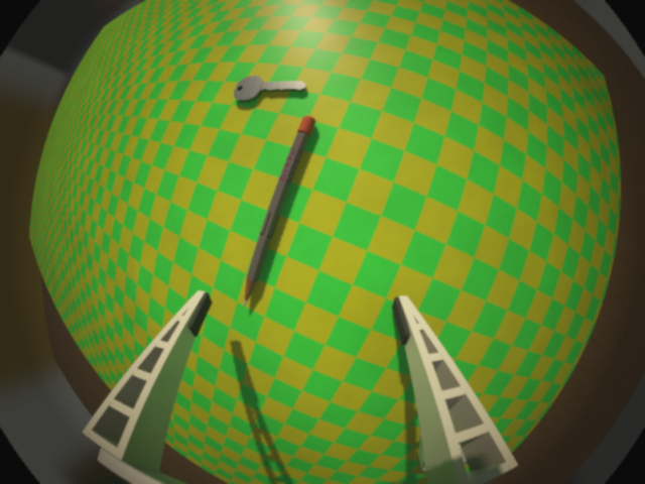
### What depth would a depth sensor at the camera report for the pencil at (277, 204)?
That's 0.109 m.

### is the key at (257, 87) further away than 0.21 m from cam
No

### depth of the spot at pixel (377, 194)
About 0.108 m.

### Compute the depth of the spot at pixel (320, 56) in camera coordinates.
The camera is 0.111 m from the spot at pixel (320, 56).

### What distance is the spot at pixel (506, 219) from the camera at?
The camera is 0.096 m from the spot at pixel (506, 219).

